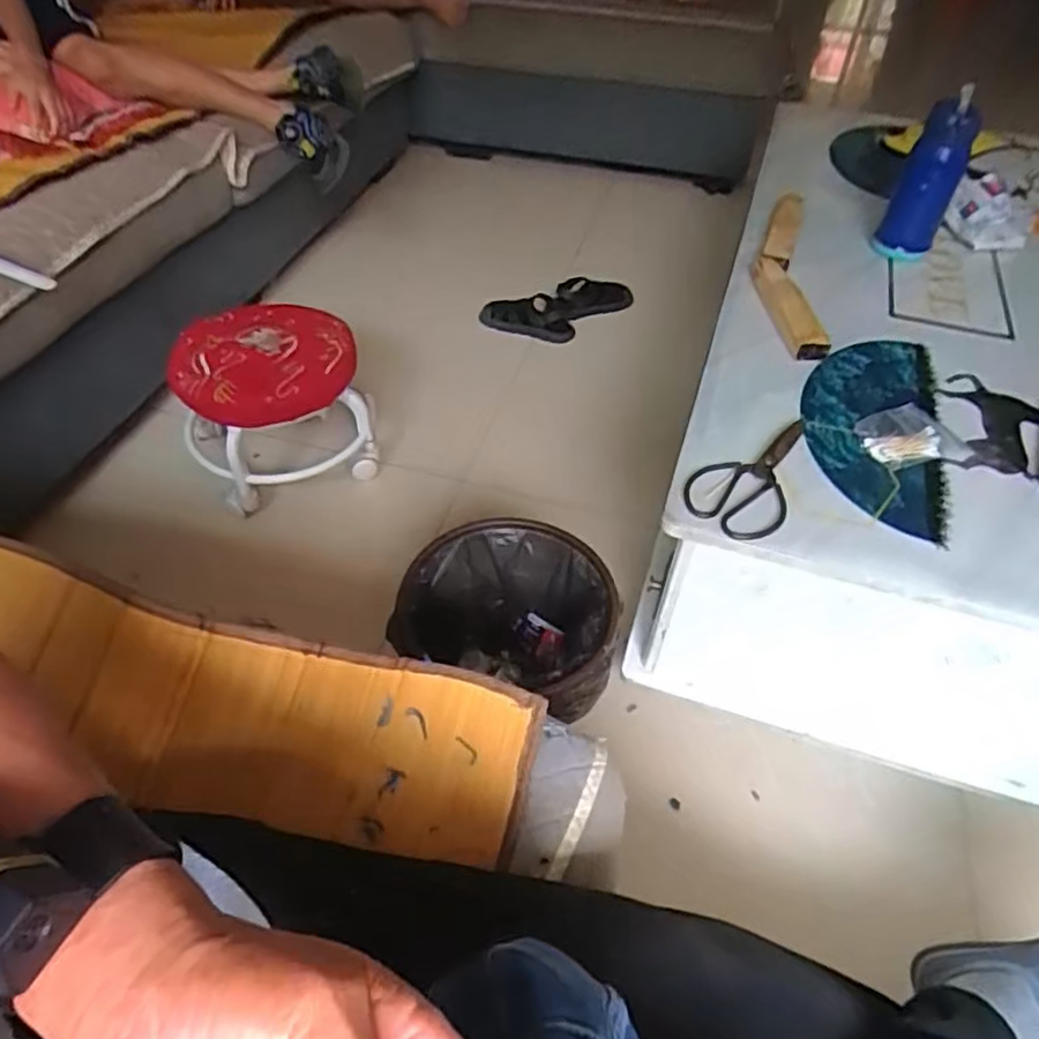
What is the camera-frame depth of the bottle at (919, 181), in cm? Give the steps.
Edge pixels: (971, 82), (893, 257)
Physical size across the line of sight: about 26.6 cm
Size in pixels = sqrt((971 - 893)^2 + (257 - 82)^2) = 192 px
Focal length: about 720 px
Depth = focal length * physical size / size in pixels = 720 * 26.6 / 192 = 99.8 cm
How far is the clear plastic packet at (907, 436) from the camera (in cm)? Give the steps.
Edge pixels: (863, 448), (965, 442)
Physical size across the line of sight: about 11.4 cm
Size in pixels = sqrt((965 - 863)^2 + (448 - 442)^2) = 102 px
Depth = focal length * physical size / size in pixels = 720 * 11.4 / 102 = 80.5 cm
